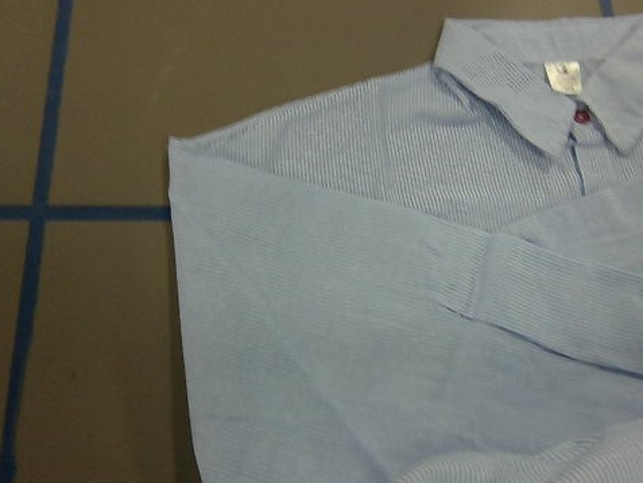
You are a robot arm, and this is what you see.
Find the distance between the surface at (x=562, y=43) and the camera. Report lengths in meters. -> 0.455 m
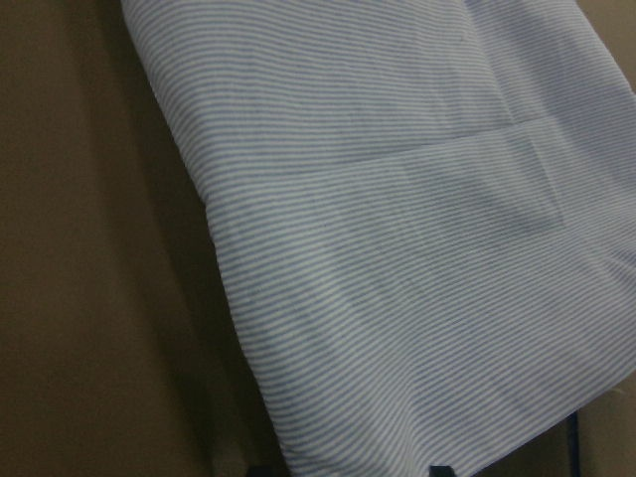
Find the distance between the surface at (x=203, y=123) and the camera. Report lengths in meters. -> 0.162 m
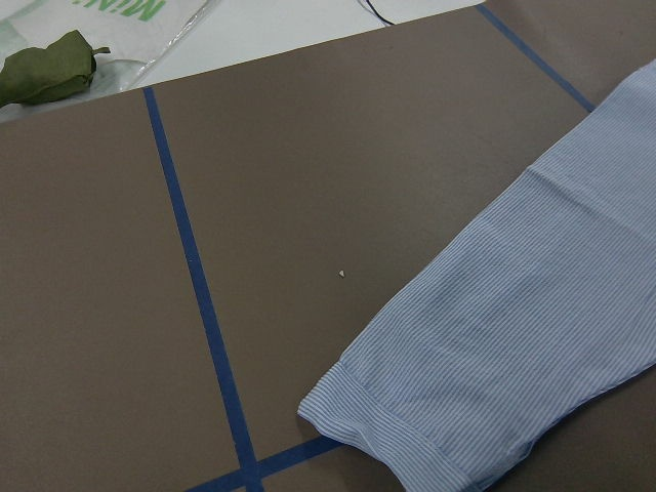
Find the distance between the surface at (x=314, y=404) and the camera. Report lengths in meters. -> 0.303 m
